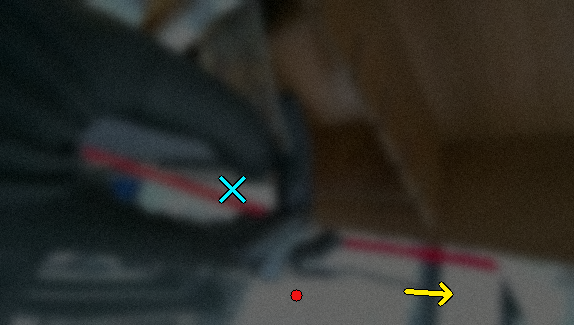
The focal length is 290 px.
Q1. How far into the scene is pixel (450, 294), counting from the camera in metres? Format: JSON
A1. {"value_m": 3.19}

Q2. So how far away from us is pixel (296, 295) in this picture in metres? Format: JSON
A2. {"value_m": 3.64}

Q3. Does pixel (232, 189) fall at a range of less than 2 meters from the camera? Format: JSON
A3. {"value": false}

